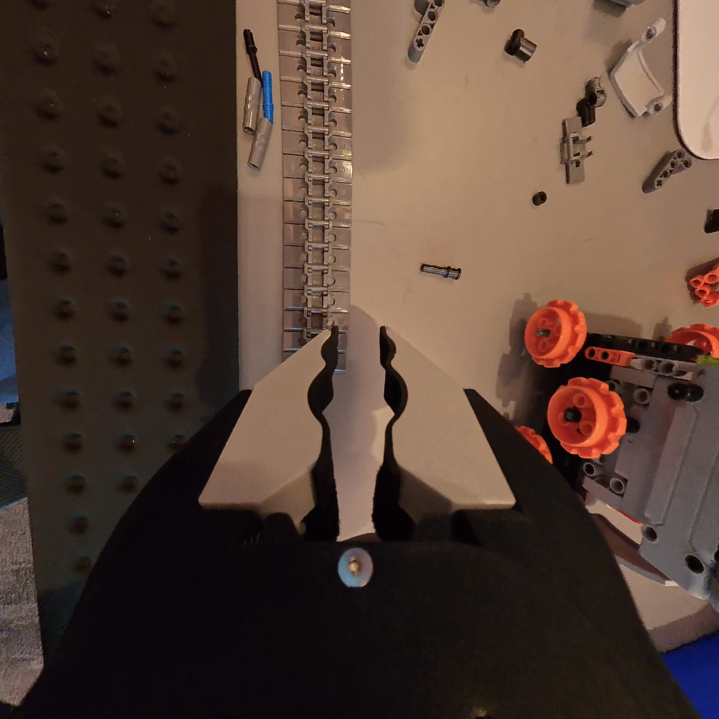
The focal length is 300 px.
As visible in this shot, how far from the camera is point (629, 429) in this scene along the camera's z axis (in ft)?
0.485

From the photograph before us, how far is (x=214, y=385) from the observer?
158 mm

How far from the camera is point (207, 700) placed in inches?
1.46

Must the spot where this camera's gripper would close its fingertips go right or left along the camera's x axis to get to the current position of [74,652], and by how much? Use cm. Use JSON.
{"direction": "left", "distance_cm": 4.2}

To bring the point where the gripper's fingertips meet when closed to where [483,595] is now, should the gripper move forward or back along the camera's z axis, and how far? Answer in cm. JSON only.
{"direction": "back", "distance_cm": 10.6}

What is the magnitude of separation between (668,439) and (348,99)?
9.04 inches

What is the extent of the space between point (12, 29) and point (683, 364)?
31.9cm

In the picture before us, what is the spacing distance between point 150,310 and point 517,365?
22.0cm

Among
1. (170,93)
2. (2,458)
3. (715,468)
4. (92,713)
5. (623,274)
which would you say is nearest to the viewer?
(92,713)

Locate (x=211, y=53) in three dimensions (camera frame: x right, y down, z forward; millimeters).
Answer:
(-69, -143, 141)

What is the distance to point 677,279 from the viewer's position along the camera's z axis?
0.220 meters

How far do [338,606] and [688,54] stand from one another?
35.5cm

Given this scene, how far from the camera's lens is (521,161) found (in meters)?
0.190

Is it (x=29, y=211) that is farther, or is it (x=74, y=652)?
(x=29, y=211)

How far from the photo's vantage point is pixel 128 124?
0.445ft

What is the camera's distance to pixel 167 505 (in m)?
0.062

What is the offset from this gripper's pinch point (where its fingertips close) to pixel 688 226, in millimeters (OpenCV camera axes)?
(236, -80, 64)

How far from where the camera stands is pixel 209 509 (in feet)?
0.202

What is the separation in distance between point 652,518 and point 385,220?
0.196m

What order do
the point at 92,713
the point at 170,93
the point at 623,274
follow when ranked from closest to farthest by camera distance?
the point at 92,713 < the point at 170,93 < the point at 623,274

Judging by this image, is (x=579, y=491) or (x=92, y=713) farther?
(x=579, y=491)

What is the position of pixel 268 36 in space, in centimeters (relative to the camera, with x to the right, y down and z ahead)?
(-4.8, -16.9, 15.8)

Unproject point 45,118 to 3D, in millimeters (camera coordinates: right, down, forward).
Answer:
(-135, -104, 130)

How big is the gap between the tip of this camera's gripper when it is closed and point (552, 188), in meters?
0.163

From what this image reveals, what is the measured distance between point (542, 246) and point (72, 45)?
26.0 cm

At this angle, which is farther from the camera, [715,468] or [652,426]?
[652,426]

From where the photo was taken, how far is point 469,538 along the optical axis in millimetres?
60
